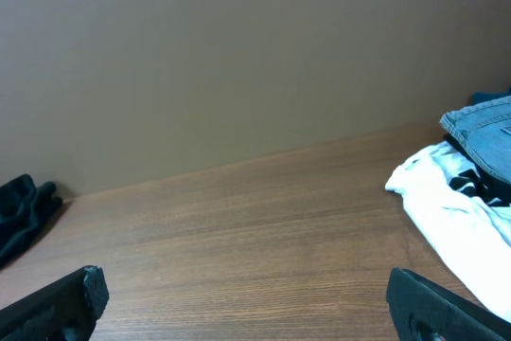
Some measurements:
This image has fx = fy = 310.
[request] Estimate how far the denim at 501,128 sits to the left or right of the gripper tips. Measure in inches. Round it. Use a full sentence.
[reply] The off-center distance of the denim at 501,128 from the gripper centerline is 13in right.
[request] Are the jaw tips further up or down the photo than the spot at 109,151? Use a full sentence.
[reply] The jaw tips are further down in the photo.
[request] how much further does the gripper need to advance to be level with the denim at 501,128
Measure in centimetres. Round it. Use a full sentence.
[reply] The axial distance from the jaws to the denim at 501,128 is 30cm.
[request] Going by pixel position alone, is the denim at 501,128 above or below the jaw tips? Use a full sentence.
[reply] The denim at 501,128 appears above the jaw tips in the frame.
